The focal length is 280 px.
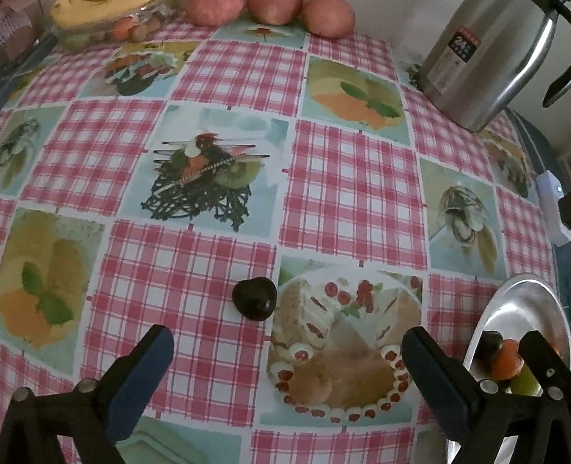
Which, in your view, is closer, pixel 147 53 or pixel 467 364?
pixel 467 364

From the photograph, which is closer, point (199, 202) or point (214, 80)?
point (199, 202)

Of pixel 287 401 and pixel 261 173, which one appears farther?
pixel 261 173

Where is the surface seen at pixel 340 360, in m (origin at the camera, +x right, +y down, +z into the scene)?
(0.037, 0.084, 0.166)

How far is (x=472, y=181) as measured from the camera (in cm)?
25.2

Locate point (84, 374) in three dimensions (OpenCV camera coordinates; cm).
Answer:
(-13.6, 9.4, 13.0)

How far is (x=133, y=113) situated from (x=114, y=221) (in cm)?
11.1

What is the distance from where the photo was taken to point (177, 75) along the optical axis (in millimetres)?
237

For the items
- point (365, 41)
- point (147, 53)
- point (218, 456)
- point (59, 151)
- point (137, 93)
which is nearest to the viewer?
point (218, 456)

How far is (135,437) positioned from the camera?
121 millimetres

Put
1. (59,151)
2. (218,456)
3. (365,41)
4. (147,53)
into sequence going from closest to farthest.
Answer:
(218,456)
(59,151)
(147,53)
(365,41)

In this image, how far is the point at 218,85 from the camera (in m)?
0.237

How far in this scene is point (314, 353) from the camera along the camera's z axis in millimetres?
165

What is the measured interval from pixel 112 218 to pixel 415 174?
26.2 centimetres

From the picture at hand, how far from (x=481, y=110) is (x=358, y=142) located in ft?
0.650

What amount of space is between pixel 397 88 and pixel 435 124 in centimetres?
6.6

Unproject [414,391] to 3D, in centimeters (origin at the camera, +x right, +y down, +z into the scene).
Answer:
(9.6, 11.7, 16.3)

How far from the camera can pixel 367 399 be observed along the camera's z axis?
15.7cm

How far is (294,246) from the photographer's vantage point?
189 millimetres

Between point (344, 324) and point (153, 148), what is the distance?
20.1 cm

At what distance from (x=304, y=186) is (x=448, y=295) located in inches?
5.88

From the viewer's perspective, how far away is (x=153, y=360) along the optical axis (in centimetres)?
8.2

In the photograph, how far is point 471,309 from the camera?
0.195 m
